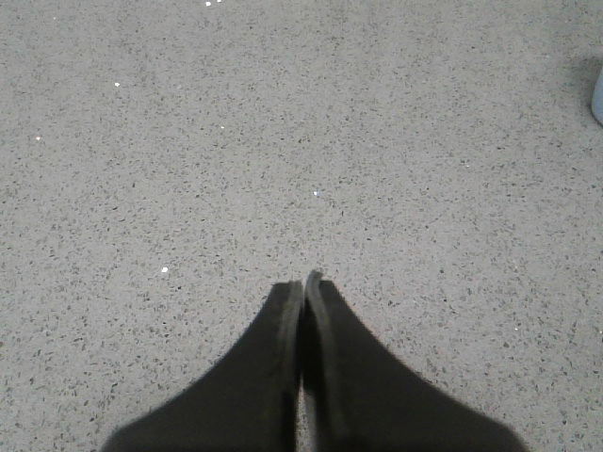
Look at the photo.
Input: From where this photo was taken, how far away is the point at (528, 265)? No need to be exact.
Output: Approximately 30 centimeters.
Input: Is the point at (209, 374) more in the foreground than the point at (574, 247)? Write 1 for yes and 0 for no.
Output: 1
Input: What's the depth to the point at (462, 258)? No need to be exact.
Output: Approximately 30 centimeters.
Input: How far away does the point at (467, 249) sit from the point where this was shot? No need to be exact.
Output: Approximately 30 centimeters.
Input: depth from camera for the point at (179, 343)
No need to be exact.
Output: Approximately 27 centimeters.
Input: Need depth of the point at (178, 185) from the camera. No need to be exact.
Output: Approximately 34 centimeters.
